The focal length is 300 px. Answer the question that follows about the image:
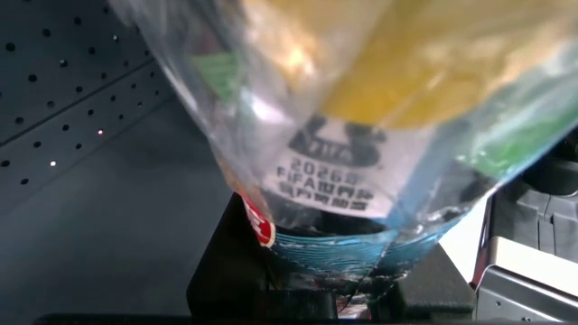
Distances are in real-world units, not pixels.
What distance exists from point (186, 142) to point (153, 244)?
11.7 centimetres

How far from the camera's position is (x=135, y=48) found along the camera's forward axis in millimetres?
290

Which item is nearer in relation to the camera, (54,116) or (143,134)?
(54,116)

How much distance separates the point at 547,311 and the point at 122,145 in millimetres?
565

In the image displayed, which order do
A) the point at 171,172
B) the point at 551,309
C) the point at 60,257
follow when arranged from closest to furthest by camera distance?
the point at 60,257, the point at 171,172, the point at 551,309

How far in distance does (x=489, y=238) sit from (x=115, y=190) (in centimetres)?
50.7

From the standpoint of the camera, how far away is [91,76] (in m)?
0.26

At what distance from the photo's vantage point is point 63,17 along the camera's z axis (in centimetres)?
22.5

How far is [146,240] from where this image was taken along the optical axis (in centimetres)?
23.9

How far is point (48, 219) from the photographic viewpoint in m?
0.24

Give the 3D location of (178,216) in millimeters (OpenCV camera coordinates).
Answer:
(-97, 44, 257)

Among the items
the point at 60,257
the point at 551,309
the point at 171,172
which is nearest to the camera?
the point at 60,257

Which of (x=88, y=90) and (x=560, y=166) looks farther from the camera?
(x=560, y=166)

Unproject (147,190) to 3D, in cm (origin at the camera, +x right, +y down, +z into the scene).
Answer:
(-12.9, 2.3, 26.9)

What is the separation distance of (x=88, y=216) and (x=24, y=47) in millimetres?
134

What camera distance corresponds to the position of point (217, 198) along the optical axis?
10.84 inches

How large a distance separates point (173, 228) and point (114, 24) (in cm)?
18.9

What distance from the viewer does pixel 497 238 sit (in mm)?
441

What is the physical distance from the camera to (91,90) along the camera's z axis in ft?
0.88

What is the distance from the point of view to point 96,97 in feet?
0.90

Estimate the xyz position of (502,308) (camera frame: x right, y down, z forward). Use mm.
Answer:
(295, 198, 408)

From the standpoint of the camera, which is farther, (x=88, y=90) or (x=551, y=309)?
(x=551, y=309)

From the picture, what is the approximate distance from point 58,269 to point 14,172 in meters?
0.09
